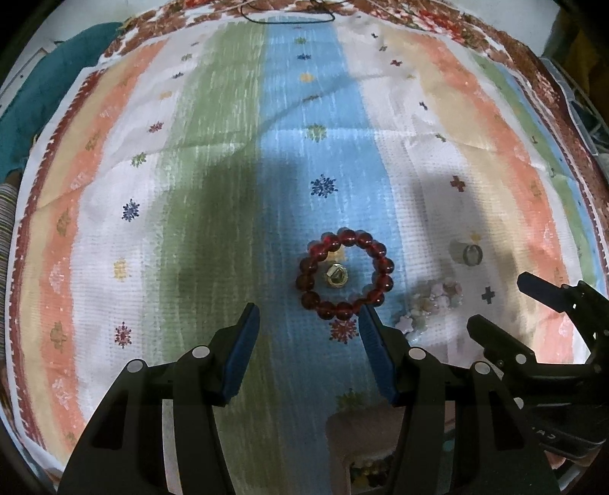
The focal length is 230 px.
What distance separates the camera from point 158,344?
0.145 m

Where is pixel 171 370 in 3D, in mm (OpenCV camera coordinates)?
(-49, 43, 65)

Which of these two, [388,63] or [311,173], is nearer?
[311,173]

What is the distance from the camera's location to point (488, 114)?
0.251m

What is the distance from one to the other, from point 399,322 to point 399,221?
84 millimetres

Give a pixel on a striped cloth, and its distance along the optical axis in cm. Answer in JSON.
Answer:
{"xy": [213, 160], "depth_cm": 19.5}

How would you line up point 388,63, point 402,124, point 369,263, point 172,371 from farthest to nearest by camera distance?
point 388,63 > point 402,124 > point 369,263 > point 172,371

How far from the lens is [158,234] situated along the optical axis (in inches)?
6.77

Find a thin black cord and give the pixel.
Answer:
(289,23)

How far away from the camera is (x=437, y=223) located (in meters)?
0.188

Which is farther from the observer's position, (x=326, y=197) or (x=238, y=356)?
(x=326, y=197)

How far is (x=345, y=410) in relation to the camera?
14.6cm

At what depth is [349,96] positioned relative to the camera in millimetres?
224

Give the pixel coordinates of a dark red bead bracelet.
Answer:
(344, 274)

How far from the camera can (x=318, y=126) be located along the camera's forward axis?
0.684 ft

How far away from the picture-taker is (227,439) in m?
0.126

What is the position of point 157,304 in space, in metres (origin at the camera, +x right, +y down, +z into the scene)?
(-0.120, 0.042, 0.155)

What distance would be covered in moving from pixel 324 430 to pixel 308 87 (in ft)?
1.120

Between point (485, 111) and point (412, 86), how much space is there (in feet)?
0.500

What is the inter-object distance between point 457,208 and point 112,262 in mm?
333
